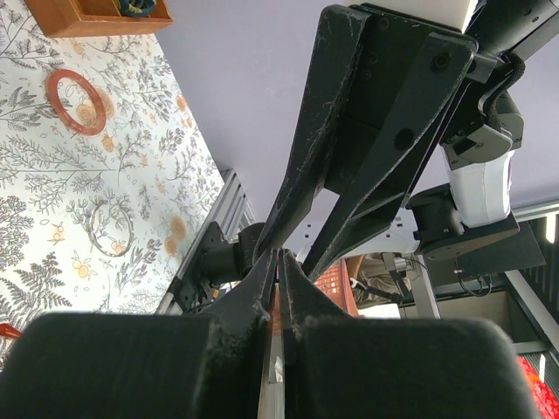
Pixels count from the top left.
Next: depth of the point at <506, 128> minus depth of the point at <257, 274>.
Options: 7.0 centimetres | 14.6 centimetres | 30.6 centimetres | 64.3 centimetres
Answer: 14.6 centimetres
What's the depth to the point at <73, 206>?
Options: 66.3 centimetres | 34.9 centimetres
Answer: 34.9 centimetres
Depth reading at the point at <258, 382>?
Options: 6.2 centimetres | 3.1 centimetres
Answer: 6.2 centimetres
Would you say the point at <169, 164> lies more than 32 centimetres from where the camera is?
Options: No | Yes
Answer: Yes
